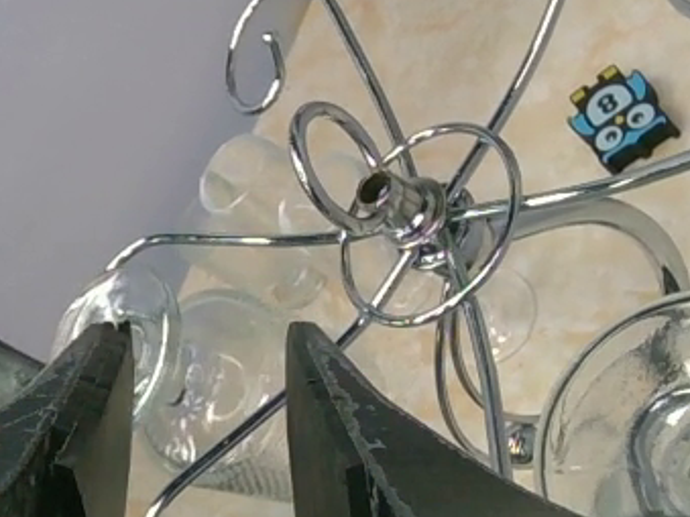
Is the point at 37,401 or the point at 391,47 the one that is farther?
the point at 391,47

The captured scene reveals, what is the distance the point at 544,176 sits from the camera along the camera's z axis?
63.3cm

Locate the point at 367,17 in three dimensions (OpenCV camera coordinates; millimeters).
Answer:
(20, -234, 852)

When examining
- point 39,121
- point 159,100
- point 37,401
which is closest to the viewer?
point 37,401

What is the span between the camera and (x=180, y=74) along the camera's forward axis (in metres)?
0.898

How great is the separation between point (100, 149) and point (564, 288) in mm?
478

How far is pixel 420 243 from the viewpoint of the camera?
224 mm

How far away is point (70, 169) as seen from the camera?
0.827 meters

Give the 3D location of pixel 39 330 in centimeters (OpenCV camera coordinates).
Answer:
(-29.7, 7.0, 82.9)

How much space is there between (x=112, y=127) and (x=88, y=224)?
3.96 inches

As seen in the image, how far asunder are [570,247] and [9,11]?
0.530m

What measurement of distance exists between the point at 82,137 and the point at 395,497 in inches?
31.84

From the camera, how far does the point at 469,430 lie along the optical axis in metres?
0.584

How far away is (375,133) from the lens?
77.5cm

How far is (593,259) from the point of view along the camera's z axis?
582 millimetres

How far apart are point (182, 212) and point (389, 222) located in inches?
28.61

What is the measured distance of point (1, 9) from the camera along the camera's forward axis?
2.490 feet

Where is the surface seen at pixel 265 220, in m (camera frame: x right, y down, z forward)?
(-0.055, -0.026, 0.591)

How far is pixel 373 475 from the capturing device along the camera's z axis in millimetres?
84

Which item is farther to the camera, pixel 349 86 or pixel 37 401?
pixel 349 86

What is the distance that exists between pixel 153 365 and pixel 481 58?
53.4 centimetres

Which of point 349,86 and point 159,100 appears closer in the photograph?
point 349,86

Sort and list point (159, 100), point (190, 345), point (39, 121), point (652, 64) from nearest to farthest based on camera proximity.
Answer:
1. point (190, 345)
2. point (652, 64)
3. point (39, 121)
4. point (159, 100)
